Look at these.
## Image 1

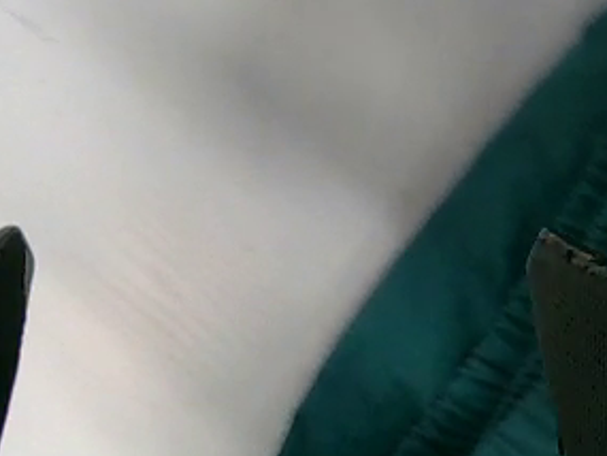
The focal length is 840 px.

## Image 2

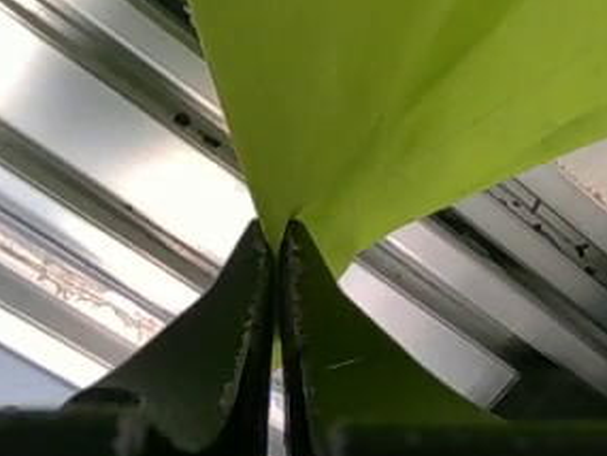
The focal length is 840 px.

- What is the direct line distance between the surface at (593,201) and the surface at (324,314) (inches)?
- 5.9 inches.
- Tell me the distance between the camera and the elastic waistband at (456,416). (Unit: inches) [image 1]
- 9.2 inches.
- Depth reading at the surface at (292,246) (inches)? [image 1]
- 10.1 inches.
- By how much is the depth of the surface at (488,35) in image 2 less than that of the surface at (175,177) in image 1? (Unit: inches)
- 2.2 inches.
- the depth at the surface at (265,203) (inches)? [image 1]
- 10.2 inches.
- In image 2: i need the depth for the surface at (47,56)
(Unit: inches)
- 7.4 inches.
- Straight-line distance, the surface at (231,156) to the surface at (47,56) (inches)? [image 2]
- 2.0 inches.
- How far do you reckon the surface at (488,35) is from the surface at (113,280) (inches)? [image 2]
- 4.6 inches.
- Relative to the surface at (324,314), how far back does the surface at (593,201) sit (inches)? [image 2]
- 5.0 inches.
